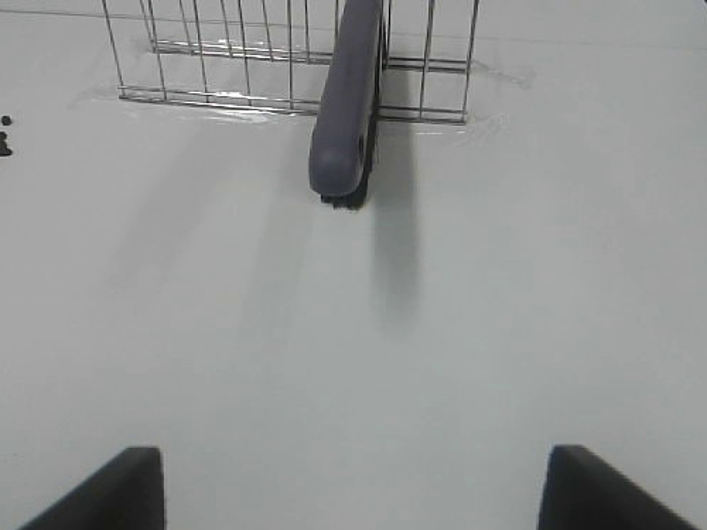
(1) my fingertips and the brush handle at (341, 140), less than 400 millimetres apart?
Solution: yes
